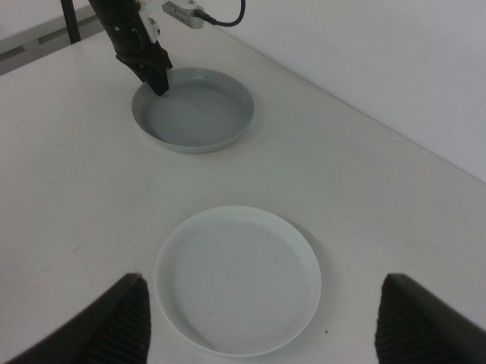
[request] What's the camera's distance to the white bowl at (238, 278)? Use mm.
[reply] 529 mm
[request] Camera distance of the grey-blue bowl at (194, 109)? Use mm.
[reply] 708 mm
[request] Point (294, 151) farther than point (158, 332) by? Use mm.
[reply] 176 mm
[request] the depth at point (145, 45)? Use mm.
[reply] 644 mm
